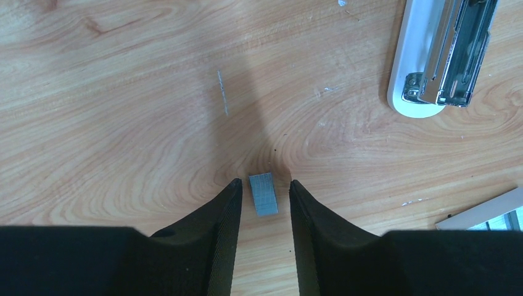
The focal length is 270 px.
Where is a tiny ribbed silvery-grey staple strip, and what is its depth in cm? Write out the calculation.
Pixel: (262, 186)
Opposite edges: (253, 196), (275, 192)
Size in the image = √((275 - 253)² + (196 - 192)²) = 22 px
Actual size ≈ 1.3 cm
Depth = focal length · actual size / size in the image = 270 · 1.3 / 22 = 16.0 cm
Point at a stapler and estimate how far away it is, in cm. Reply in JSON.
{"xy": [443, 39], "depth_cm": 10.8}
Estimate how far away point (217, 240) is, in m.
0.07
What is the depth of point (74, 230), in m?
0.03
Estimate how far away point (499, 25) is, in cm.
13.0
